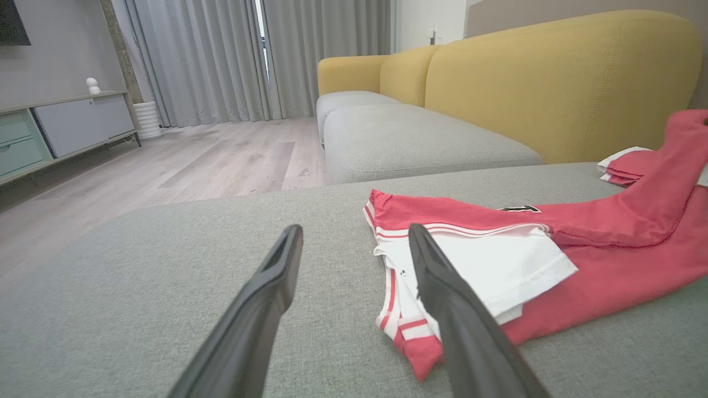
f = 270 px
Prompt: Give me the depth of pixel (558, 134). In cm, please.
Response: 69.8

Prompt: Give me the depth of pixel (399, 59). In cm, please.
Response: 200.1

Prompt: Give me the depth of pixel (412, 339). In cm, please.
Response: 17.5

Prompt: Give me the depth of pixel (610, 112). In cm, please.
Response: 60.3

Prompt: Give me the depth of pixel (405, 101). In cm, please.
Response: 191.7

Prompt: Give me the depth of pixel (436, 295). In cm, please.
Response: 8.0

